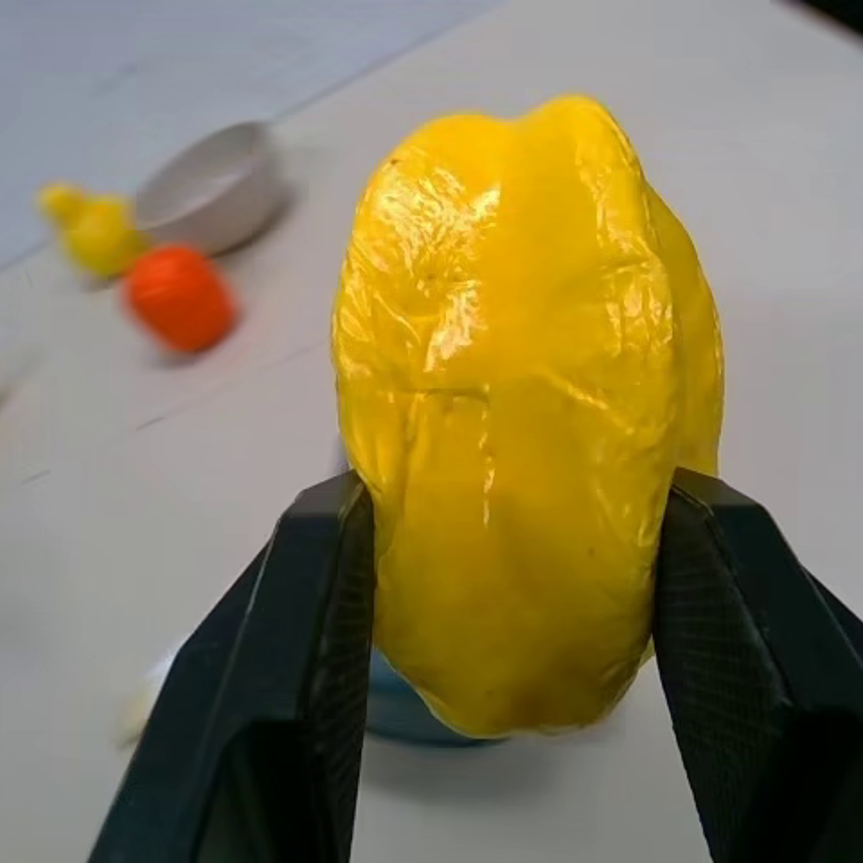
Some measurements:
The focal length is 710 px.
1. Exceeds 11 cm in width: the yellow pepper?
no
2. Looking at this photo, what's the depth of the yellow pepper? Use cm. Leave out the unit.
8.2
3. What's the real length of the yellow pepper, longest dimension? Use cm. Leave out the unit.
8.4
